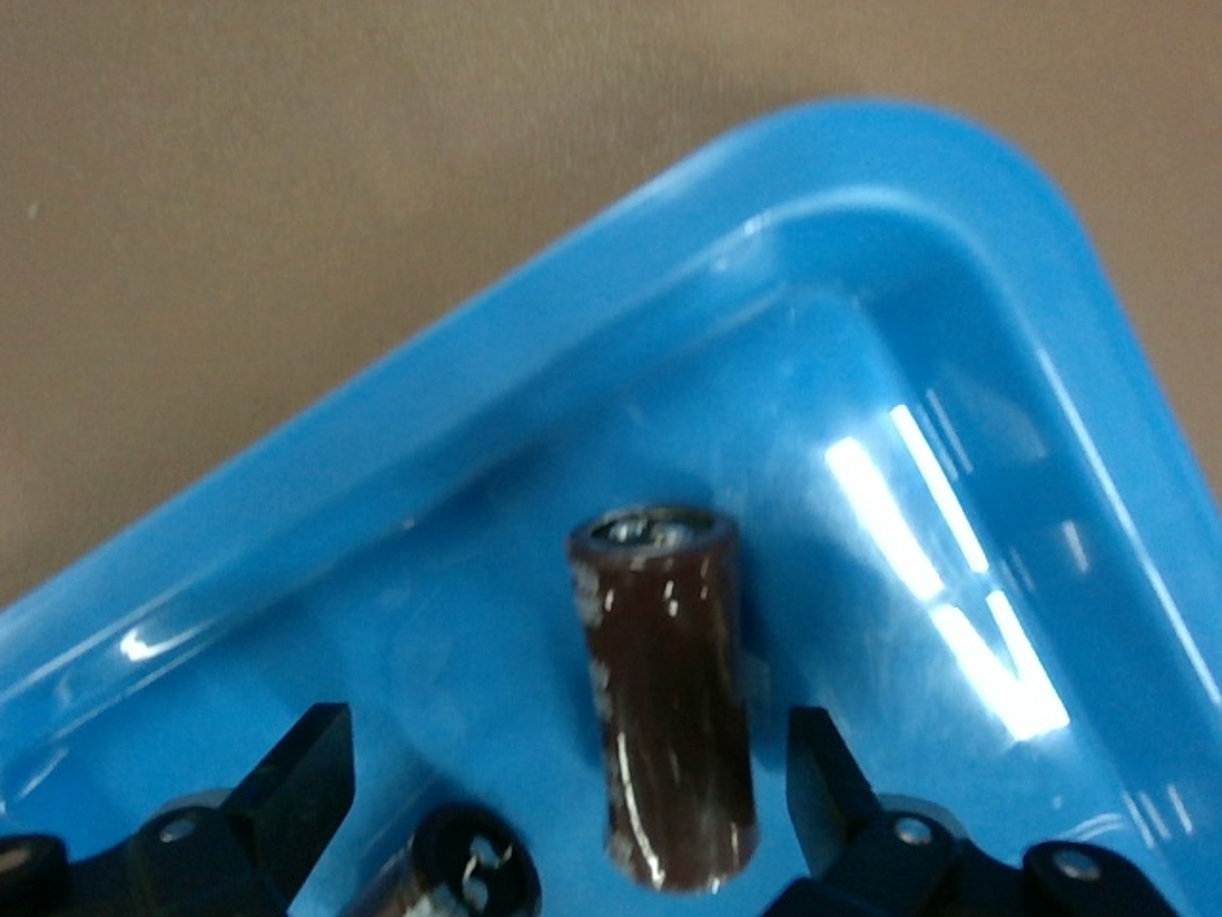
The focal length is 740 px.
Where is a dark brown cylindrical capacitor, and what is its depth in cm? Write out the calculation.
Pixel: (655, 574)
Edges: (594, 704), (737, 694)
Apparent size = sqrt((737 - 594)^2 + (704 - 694)^2) = 143 px
Actual size ≈ 2.4 cm
Depth = focal length * actual size / apparent size = 740 * 2.4 / 143 = 12.4 cm
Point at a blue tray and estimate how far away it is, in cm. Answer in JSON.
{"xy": [846, 333], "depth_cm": 13.1}
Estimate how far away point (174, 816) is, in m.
0.106
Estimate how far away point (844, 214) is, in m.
0.101
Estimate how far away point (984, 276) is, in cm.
10.1
